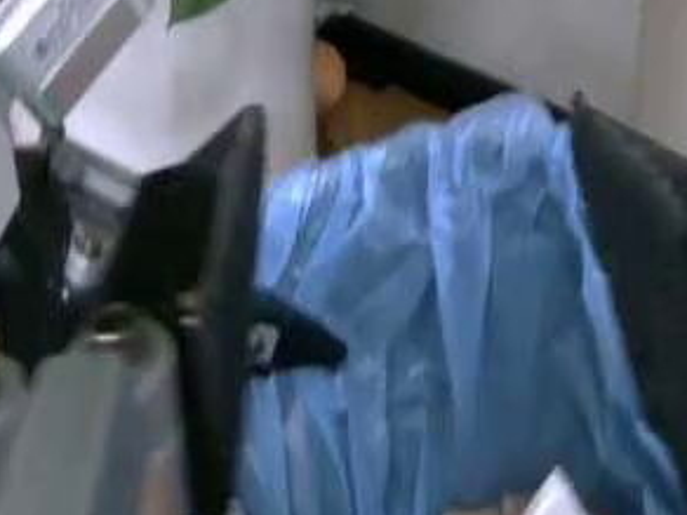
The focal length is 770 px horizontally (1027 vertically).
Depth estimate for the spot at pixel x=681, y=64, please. around 33.6 cm
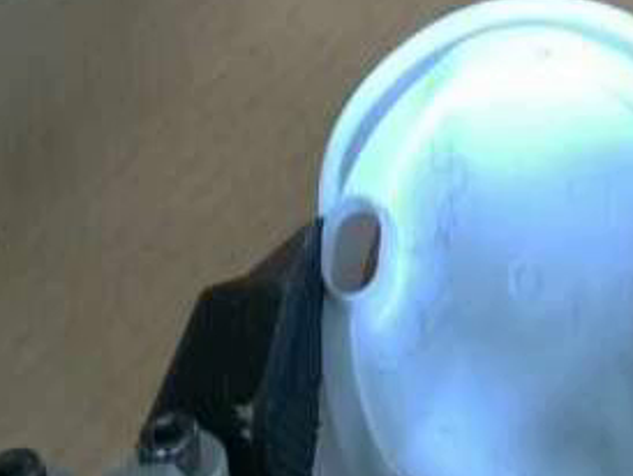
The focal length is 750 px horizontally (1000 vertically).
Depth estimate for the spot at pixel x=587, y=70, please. around 13.8 cm
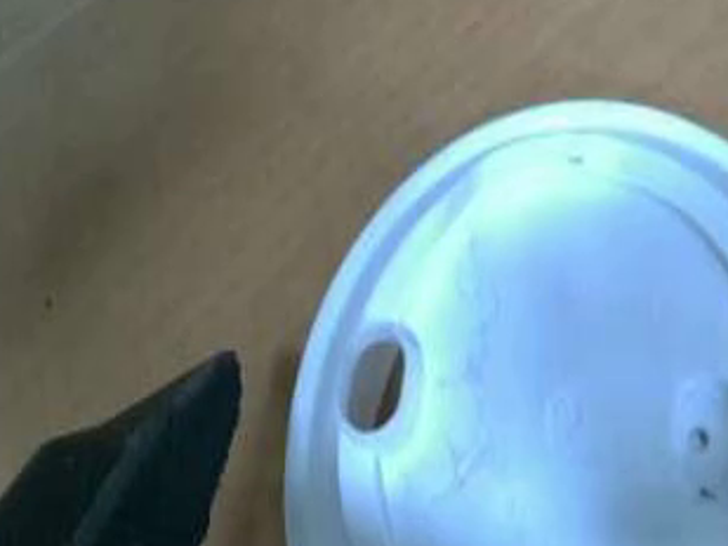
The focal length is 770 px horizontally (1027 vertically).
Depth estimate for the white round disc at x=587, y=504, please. around 11.4 cm
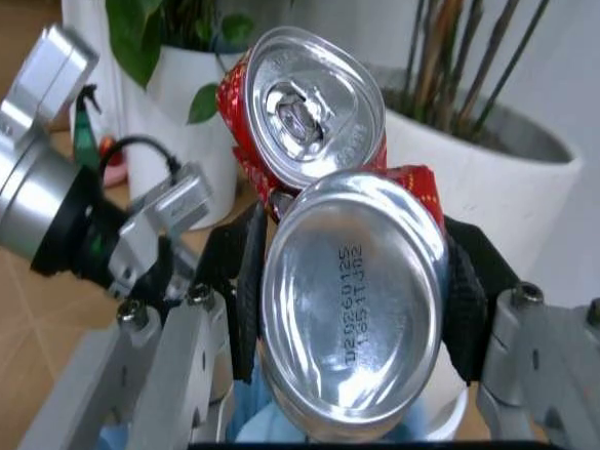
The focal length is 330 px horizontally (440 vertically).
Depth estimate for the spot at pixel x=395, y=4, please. around 93.5 cm
